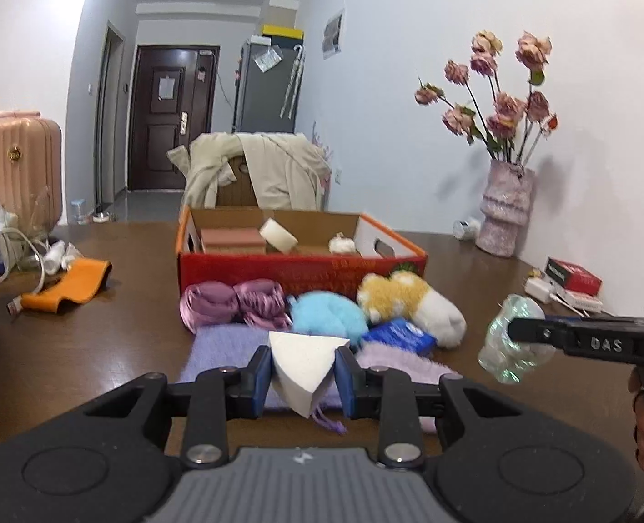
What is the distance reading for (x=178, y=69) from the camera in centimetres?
383.9

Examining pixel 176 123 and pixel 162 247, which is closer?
pixel 162 247

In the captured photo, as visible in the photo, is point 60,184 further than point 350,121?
No

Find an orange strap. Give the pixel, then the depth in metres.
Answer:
(65,286), 0.355 metres

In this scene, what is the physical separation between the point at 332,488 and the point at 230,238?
518 mm

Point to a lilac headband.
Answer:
(397,361)

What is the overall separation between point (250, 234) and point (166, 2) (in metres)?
4.68

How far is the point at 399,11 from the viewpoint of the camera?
4.250 ft

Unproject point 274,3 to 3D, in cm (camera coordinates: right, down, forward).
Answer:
(-48.7, -289.3, 297.7)

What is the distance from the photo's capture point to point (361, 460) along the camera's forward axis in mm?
56

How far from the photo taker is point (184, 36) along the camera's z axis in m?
3.64

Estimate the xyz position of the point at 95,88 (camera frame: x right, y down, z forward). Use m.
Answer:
(-2.204, -1.746, 2.479)

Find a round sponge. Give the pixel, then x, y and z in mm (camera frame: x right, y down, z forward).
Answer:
(278, 236), at (-72, -42, 563)

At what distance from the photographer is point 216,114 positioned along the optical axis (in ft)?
14.03

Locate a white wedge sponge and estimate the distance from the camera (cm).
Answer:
(304,367), 13.4 cm

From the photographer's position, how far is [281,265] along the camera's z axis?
39.2cm

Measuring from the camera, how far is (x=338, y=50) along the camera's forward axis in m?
2.00

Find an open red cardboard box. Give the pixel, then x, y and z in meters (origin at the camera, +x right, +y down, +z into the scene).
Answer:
(301,270), at (-0.024, 0.011, 0.404)

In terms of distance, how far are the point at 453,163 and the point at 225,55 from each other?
13.748 feet

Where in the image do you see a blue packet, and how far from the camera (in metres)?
[399, 335], 0.346 metres

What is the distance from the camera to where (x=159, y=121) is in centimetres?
404.8

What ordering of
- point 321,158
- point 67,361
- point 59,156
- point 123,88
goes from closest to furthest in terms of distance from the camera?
point 67,361
point 59,156
point 321,158
point 123,88

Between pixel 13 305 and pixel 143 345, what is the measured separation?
19.8 centimetres
